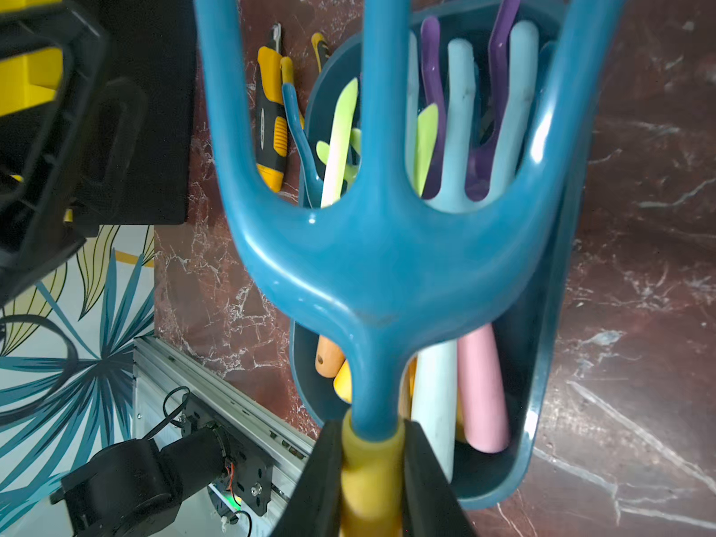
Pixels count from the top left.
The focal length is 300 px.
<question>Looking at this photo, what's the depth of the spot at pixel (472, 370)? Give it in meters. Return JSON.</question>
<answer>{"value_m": 0.163}</answer>
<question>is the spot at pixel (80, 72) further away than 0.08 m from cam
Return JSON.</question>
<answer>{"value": true}</answer>
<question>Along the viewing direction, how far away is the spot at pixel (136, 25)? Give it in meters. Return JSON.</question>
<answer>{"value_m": 0.347}</answer>
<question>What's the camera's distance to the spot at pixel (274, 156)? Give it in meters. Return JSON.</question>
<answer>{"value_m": 0.301}</answer>
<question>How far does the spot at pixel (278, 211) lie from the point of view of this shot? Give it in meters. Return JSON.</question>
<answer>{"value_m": 0.074}</answer>
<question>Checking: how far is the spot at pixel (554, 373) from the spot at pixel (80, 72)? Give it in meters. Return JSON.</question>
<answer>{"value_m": 0.266}</answer>
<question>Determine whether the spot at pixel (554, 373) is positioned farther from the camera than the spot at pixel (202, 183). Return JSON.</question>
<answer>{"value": false}</answer>
